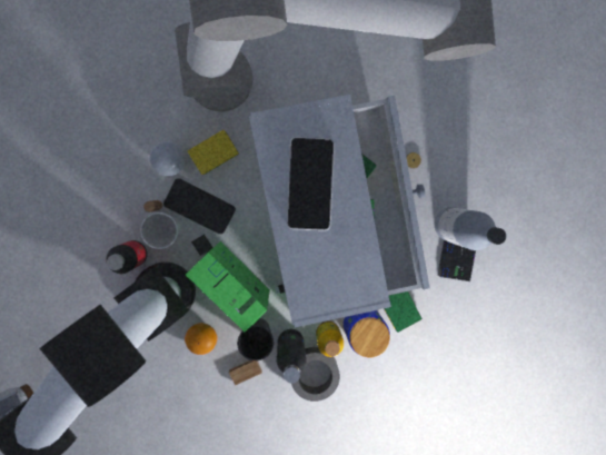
Query: What's the distance from my viewpoint to the box at <230, 286>? Tell me briefly.
Result: Roughly 110.2cm from the viewpoint.
Query: Which has more distance from the camera: the phone at <310, 184> or pixel <165, 1>? Tell me briefly.
Result: Pixel <165, 1> is the more distant one.
Query: whether the bottle at <126, 256> is farther from the viewer than pixel <139, 336>
Result: yes
Query: Depth-wise, pixel <363, 326> or pixel <266, 17>: which comes first? Tell me briefly.
Result: Pretty sure it's pixel <266, 17>.
Query: Can you tell if pixel <132, 249> is more than 200cm away from the camera?
Result: no
Query: How far away does pixel <410, 161> sit from the point where this was shot? Tell me briefly.
Result: The camera is 129.1cm from pixel <410, 161>.
Query: Distance of pixel <379, 320> from the lens? Tell me briefly.
Result: Looks like 119.9cm.
